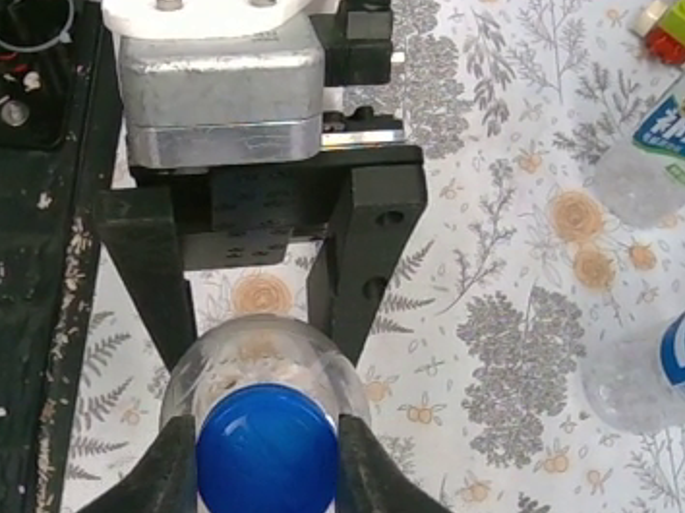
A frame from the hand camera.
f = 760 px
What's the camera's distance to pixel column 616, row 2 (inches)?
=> Somewhere near 25.3 inches.
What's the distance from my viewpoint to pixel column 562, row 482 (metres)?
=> Somewhere near 0.506 metres.
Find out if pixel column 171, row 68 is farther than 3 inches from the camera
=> yep
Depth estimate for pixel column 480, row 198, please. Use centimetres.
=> Approximately 56.9 centimetres.
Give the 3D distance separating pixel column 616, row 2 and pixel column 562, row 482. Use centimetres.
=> Somewhere around 38.3 centimetres.
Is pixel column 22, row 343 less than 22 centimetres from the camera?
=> nope
